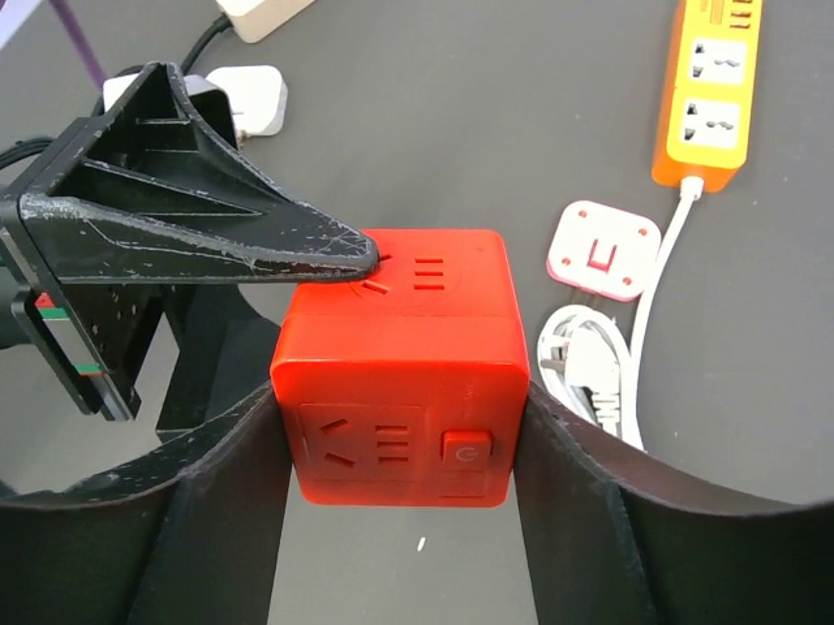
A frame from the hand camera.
1. How far left or right should I steer the arm to line up with the yellow adapter at (710, 72)?
[a] left 8.0 in
[b] right 8.0 in
[b] right 8.0 in
2. How far must I push the gripper forward so the fingertips line up with the yellow adapter at (710, 72)?
[a] 10.4 in
[b] 5.3 in
[a] 10.4 in
